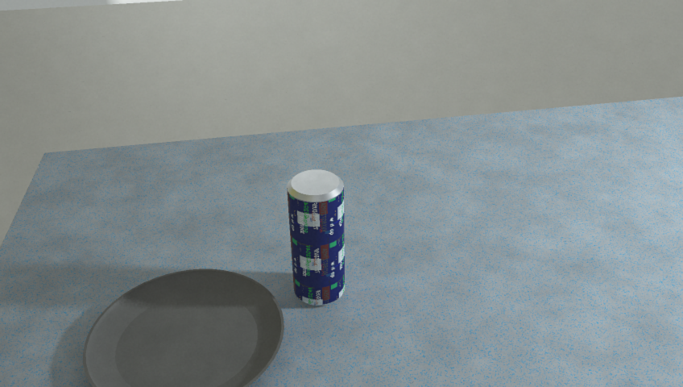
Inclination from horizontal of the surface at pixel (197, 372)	0°
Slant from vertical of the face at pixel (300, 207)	0°
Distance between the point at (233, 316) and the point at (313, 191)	157 mm
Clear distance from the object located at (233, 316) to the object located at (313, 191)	23 mm
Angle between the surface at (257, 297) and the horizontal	23°
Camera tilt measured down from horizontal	33°
